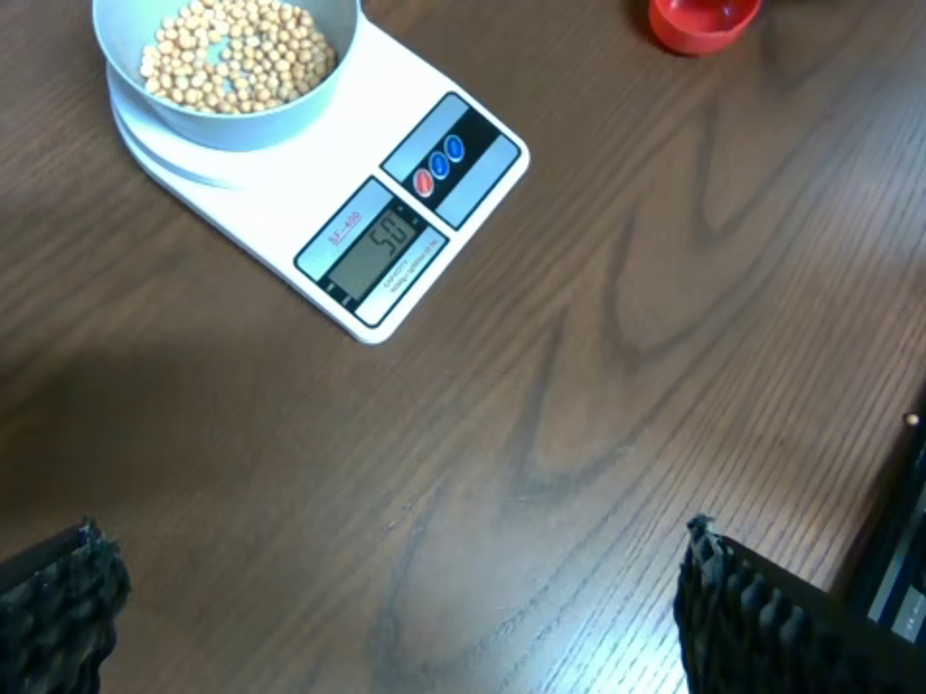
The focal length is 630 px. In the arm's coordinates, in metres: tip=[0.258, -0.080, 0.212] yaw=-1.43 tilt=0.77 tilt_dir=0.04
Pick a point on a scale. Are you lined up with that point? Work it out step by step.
Scale: at (361, 106)
Where the gripper would land if lowered vertically: (359, 554)
Gap right in the picture ≈ -0.006 m
Gap up in the picture ≈ 0.237 m
Picture right, in the arm's axes = (cos(yaw), sin(yaw)) = (cos(-1.43), sin(-1.43)) = (0.140, -0.990)
Picture up, in the arm's axes = (-sin(yaw), cos(yaw)) = (0.990, 0.140)
Move = gap right × picture right + gap up × picture up = -0.006 × (0.140, -0.990) + 0.237 × (0.990, 0.140) = (0.234, 0.039) m
New position = tip + move = (0.258, -0.080) + (0.234, 0.039) = (0.492, -0.041) m
Distance to move = √(0.234² + 0.039²) = 0.237 m
Lined up (within 0.02 m)? 0.237 ≥ 0.02, so no
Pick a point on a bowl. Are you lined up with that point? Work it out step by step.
Bowl: at (218, 132)
Where the gripper would land if lowered vertically: (359, 554)
Gap right in the picture ≈ -0.072 m
Gap up in the picture ≈ 0.188 m
Picture right, in the arm's axes = (cos(yaw), sin(yaw)) = (cos(-1.43), sin(-1.43)) = (0.140, -0.990)
Picture up, in the arm's axes = (-sin(yaw), cos(yaw)) = (0.990, 0.140)
Move = gap right × picture right + gap up × picture up = -0.072 × (0.140, -0.990) + 0.188 × (0.990, 0.140) = (0.176, 0.098) m
New position = tip + move = (0.258, -0.080) + (0.176, 0.098) = (0.434, 0.018) m
Distance to move = √(0.176² + 0.098²) = 0.201 m
Lined up (within 0.02 m)? 0.201 ≥ 0.02, so no
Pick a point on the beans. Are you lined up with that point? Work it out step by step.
Beans: at (238, 47)
Where the gripper would land if lowered vertically: (359, 554)
Gap right in the picture ≈ -0.072 m
Gap up in the picture ≈ 0.251 m
Picture right, in the arm's axes = (cos(yaw), sin(yaw)) = (cos(-1.43), sin(-1.43)) = (0.140, -0.990)
Picture up, in the arm's axes = (-sin(yaw), cos(yaw)) = (0.990, 0.140)
Move = gap right × picture right + gap up × picture up = -0.072 × (0.140, -0.990) + 0.251 × (0.990, 0.140) = (0.238, 0.106) m
New position = tip + move = (0.258, -0.080) + (0.238, 0.106) = (0.496, 0.026) m
Distance to move = √(0.238² + 0.106²) = 0.261 m
Lined up (within 0.02 m)? 0.261 ≥ 0.02, so no
